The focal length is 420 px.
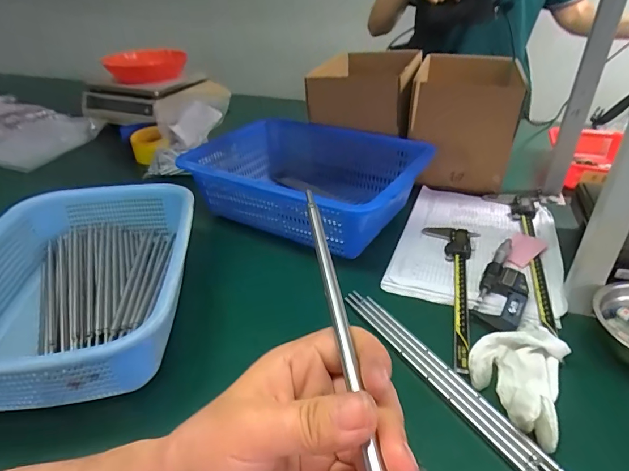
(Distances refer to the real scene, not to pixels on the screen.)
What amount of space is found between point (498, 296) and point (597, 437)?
7.01 inches

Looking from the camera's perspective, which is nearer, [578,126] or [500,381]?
[500,381]

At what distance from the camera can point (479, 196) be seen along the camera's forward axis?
2.409ft

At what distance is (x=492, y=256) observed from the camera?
0.571m

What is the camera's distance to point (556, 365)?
0.422 metres

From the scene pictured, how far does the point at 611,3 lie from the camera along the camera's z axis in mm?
575

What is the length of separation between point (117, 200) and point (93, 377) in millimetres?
292

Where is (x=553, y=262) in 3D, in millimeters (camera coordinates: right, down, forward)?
(328, 38, 573)

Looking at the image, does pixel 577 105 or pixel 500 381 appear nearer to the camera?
pixel 500 381

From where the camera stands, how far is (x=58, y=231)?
22.26 inches

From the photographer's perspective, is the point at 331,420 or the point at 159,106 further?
the point at 159,106

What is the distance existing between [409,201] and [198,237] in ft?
1.189

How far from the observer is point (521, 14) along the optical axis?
3.244 ft

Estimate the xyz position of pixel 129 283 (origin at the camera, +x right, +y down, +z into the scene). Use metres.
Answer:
(-0.216, 0.056, 0.487)

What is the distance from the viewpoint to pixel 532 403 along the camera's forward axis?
367 mm

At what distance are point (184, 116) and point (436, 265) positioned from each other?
560 mm

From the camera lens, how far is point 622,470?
34.0 centimetres

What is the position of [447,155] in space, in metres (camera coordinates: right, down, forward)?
(0.236, -0.141, 0.740)

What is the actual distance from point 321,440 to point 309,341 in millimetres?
52

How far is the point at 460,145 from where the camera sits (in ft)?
2.378

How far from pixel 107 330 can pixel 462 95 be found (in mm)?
622

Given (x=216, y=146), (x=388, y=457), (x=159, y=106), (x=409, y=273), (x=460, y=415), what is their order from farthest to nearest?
(x=159, y=106)
(x=216, y=146)
(x=409, y=273)
(x=460, y=415)
(x=388, y=457)

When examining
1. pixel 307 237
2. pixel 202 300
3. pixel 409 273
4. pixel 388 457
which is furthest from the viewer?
pixel 202 300
